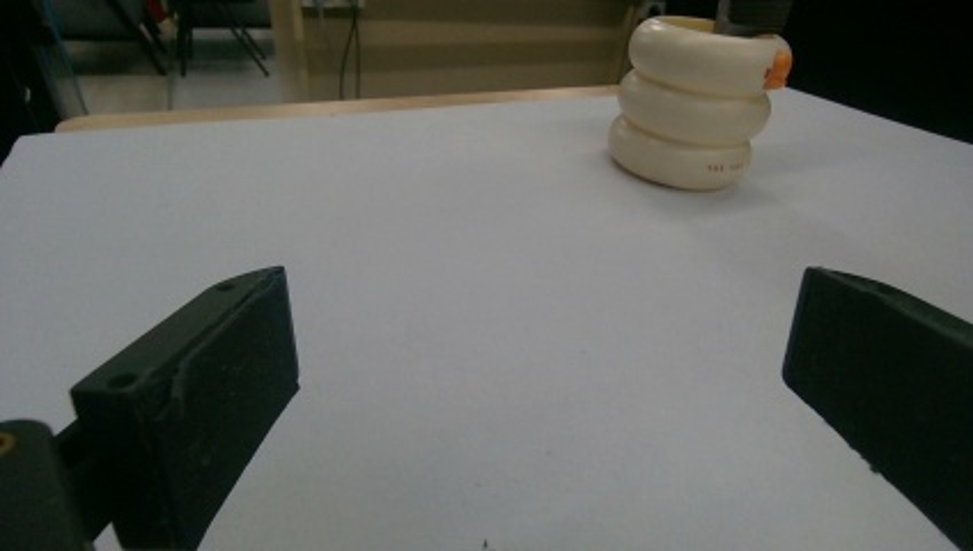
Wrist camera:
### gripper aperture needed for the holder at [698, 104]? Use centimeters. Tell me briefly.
9.7 cm wide.

